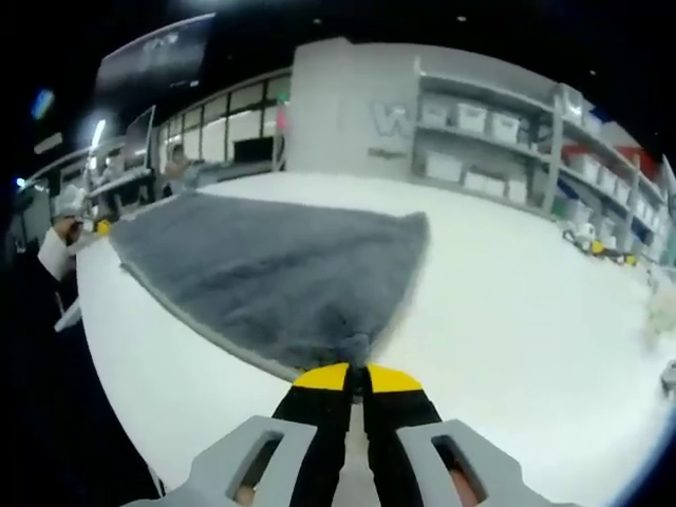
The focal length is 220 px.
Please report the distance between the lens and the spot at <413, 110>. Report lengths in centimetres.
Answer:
roughly 215.7 centimetres
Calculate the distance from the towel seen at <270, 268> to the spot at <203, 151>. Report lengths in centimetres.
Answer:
roughly 558.6 centimetres
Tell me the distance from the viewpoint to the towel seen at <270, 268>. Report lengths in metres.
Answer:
roughly 0.213 metres
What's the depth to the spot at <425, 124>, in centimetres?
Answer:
roughly 172.4 centimetres
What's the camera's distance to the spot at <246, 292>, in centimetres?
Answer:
roughly 18.1 centimetres
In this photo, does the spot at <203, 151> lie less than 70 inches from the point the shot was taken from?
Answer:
no
